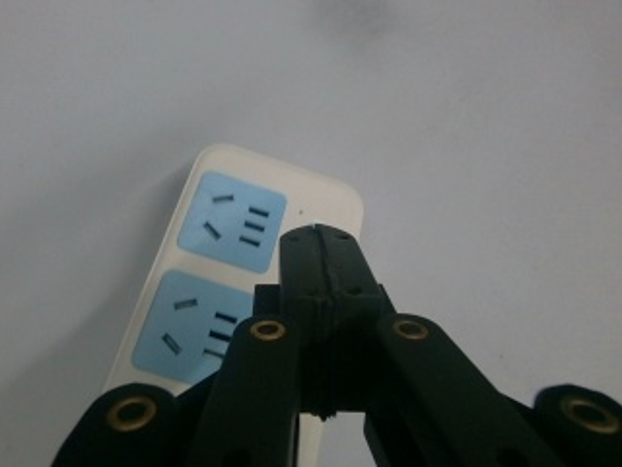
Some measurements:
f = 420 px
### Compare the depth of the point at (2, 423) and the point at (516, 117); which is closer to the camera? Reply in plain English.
The point at (2, 423) is closer.

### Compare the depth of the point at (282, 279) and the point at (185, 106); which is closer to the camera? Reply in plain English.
The point at (282, 279) is closer.

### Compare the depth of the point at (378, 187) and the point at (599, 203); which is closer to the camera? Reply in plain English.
The point at (378, 187) is closer.

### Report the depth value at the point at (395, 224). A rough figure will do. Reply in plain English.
Somewhere near 21 centimetres.

